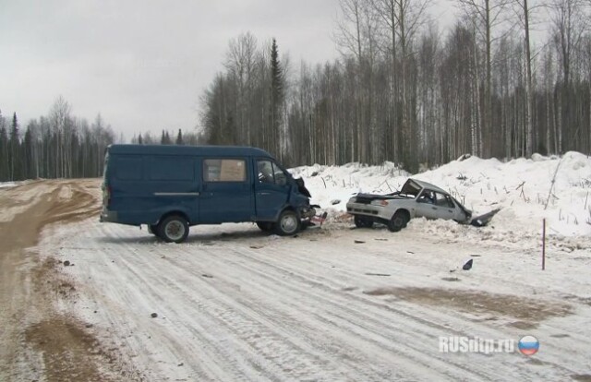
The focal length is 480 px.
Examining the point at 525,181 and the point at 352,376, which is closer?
the point at 352,376

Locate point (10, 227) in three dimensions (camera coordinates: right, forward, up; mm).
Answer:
(-9735, 16500, -1247)

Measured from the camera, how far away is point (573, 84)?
159 ft

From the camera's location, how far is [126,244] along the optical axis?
12.7 meters

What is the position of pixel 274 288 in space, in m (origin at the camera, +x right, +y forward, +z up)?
(-0.33, 7.78, -1.57)

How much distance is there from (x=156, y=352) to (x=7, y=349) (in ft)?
5.21

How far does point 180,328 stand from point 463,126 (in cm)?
4338

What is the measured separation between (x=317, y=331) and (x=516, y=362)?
210cm

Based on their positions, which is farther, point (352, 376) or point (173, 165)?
point (173, 165)

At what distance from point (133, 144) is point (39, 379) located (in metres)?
9.05

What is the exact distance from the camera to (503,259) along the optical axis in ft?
33.0

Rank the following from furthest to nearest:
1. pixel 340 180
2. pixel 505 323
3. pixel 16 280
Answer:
pixel 340 180, pixel 16 280, pixel 505 323

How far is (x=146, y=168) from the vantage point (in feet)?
41.1

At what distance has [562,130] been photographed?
53562mm

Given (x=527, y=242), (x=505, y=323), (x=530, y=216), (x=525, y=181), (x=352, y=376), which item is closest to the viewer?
(x=352, y=376)

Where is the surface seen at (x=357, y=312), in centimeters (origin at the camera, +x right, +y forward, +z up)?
(82, 637, -160)

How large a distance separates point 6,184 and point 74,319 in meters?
51.5

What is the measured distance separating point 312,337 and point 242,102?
52453mm

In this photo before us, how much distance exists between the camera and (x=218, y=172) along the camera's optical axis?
1338 centimetres

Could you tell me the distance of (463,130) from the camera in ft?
148

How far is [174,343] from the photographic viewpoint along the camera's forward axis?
5207 mm

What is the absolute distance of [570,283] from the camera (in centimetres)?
787
